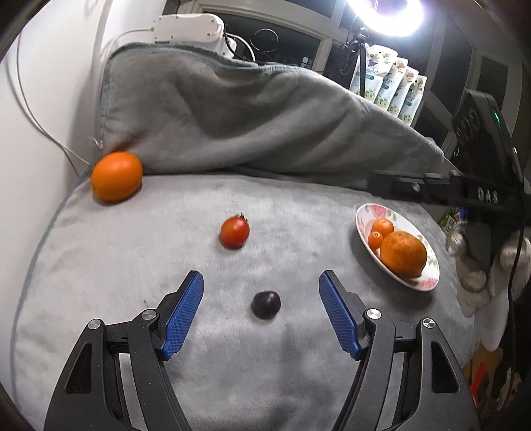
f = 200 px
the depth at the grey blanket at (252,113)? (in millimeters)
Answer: Relative to the camera, the grey blanket at (252,113) sits at a depth of 277 mm.
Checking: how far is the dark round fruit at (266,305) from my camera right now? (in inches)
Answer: From the lens, the dark round fruit at (266,305) is about 6.3 in away.
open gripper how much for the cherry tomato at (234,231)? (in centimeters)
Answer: A gripper closing on the cherry tomato at (234,231) needs an opening of about 3.5 cm.
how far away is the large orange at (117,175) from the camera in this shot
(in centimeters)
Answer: From the lens, the large orange at (117,175) is about 19.9 cm away.
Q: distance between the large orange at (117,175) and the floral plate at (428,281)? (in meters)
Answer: The segment joining the large orange at (117,175) and the floral plate at (428,281) has a length of 0.444 m.
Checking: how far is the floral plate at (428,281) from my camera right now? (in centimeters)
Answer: From where the picture was taken, the floral plate at (428,281) is about 21.5 cm away.
